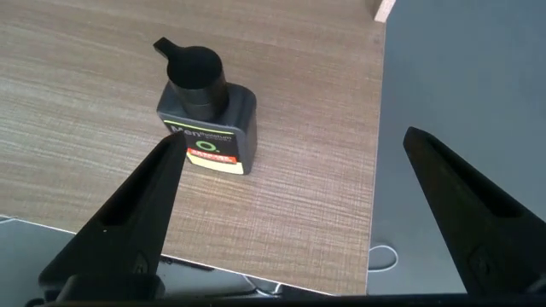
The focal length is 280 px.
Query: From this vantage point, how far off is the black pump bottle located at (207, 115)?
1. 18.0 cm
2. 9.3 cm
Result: 1
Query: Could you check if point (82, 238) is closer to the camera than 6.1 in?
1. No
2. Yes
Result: 2
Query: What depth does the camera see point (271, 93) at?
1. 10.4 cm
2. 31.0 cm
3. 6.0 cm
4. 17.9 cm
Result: 2
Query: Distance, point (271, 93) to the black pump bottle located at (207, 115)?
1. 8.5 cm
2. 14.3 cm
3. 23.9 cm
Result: 2
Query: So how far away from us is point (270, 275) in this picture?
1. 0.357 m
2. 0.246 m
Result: 2
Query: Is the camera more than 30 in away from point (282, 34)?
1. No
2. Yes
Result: 1
